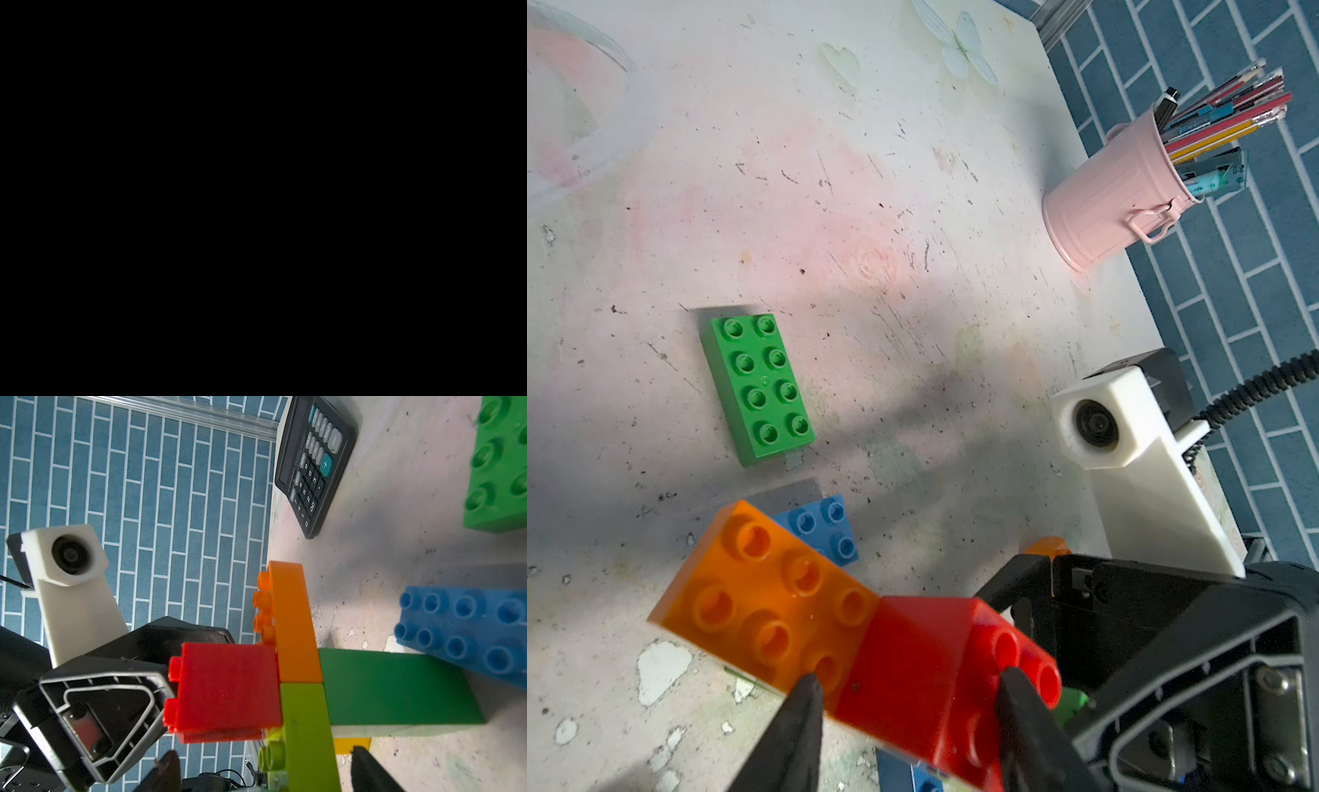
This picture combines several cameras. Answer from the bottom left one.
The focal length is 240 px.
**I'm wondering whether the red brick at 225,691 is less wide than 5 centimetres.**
yep

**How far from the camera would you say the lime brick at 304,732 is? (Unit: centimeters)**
9.1 centimetres

